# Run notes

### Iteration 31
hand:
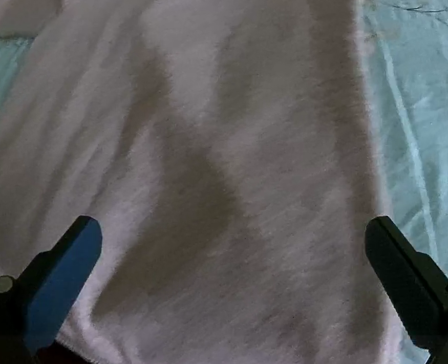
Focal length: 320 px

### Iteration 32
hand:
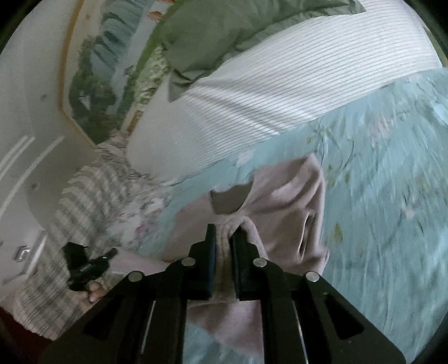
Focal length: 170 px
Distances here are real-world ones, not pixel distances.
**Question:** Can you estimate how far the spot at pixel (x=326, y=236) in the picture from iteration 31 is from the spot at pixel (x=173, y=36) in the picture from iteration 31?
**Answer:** 228 millimetres

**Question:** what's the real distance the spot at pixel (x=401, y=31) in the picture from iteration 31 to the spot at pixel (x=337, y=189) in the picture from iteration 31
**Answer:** 158 millimetres

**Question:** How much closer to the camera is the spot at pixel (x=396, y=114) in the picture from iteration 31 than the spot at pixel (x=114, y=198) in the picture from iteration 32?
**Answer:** 602 millimetres

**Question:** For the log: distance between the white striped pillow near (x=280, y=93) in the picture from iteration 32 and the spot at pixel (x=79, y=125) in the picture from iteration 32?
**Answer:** 1754 millimetres

